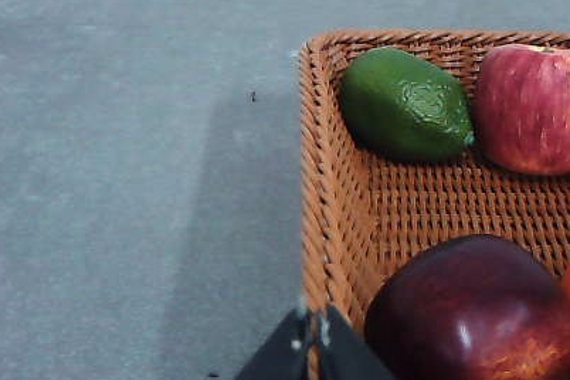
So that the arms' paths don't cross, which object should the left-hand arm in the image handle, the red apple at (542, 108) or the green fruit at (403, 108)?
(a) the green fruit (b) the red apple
a
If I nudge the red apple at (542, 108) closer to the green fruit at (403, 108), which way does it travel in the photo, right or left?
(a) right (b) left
b
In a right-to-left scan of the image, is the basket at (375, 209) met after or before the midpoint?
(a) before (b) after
a
